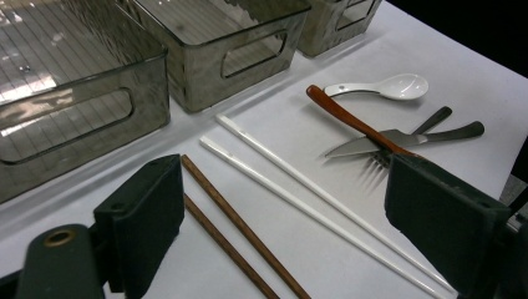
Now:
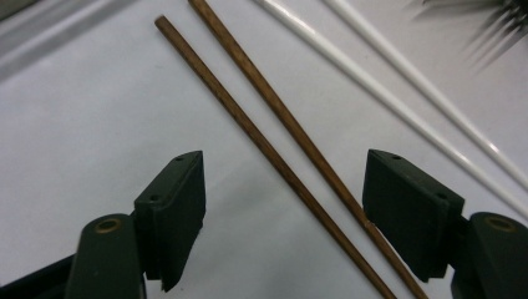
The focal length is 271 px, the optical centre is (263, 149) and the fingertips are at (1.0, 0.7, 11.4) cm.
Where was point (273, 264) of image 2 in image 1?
out of view
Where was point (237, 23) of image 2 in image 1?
[211, 173]
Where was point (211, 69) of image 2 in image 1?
[196, 203]
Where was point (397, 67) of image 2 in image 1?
[318, 194]
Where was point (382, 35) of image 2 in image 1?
[305, 175]
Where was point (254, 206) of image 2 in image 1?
out of view
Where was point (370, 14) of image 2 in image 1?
[295, 163]
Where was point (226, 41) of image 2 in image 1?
[205, 184]
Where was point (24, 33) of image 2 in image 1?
[64, 185]
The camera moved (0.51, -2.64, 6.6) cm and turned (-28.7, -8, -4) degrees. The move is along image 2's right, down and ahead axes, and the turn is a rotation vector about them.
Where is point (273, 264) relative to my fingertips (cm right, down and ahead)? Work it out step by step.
Match in image 1: out of view, so can't triangulate
Depth ≈ 13.6 cm
Right of the camera = (x - centre x) * depth / focal length = (273 - 263) * 13.6 / 271 = 0.5 cm
Down from the camera = (y - centre y) * depth / focal length = (264 - 149) * 13.6 / 271 = 5.8 cm
From the fingertips = (right, down, depth) - fingertips = (0.5, 5.8, 13.6) - (1.0, 0.7, 11.4) = (-0.5, 5.1, 2.2) cm
Between the fingers? no
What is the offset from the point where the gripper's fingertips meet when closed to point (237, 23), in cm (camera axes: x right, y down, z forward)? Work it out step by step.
Match in image 1: (211, 173)
Lens distortion: small
Corrected for the turn = (211, 173) rotated by (28.7, 8, 4) degrees = (251, 28)
Parallax in x = 251 - 237 = 14 px
Pixels from centre = 251 - 263 = -12 px
Depth = (focal length * move right - pixels from centre * move ahead) / parallax = (271 * 0.51 - (-12) * 6.6) / 14 = (138.21 - (-79.2)) / 14 = 217.41 / 14 = 15.5 cm
Right of the camera = (x - centre x) * depth / focal length = (237 - 263) * 15.5 / 271 = -1.5 cm
Down from the camera = (y - centre y) * depth / focal length = (23 - 149) * 15.5 / 271 = -7.2 cm
From the fingertips = (right, down, depth) - fingertips = (-1.5, -7.2, 15.5) - (1.0, 0.7, 11.4) = (-2.5, -7.9, 4.1) cm
Between the fingers? no
